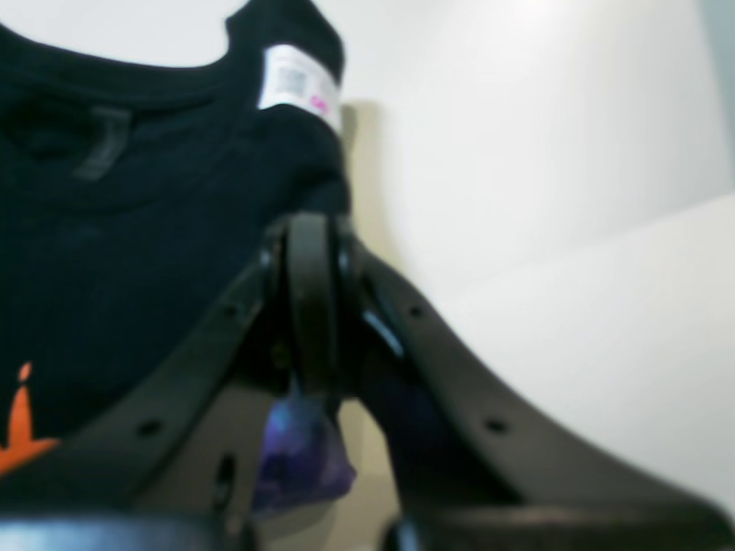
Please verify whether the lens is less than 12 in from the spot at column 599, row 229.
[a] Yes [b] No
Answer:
[a] Yes
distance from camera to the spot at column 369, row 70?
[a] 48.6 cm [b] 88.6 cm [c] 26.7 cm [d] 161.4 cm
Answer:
[c] 26.7 cm
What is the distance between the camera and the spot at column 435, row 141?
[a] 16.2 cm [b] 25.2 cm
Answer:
[b] 25.2 cm
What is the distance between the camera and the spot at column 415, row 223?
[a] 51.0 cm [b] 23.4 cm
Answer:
[b] 23.4 cm
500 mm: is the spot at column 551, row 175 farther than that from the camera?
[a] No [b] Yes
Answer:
[a] No
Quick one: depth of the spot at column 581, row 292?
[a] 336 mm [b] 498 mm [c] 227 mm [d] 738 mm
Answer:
[c] 227 mm
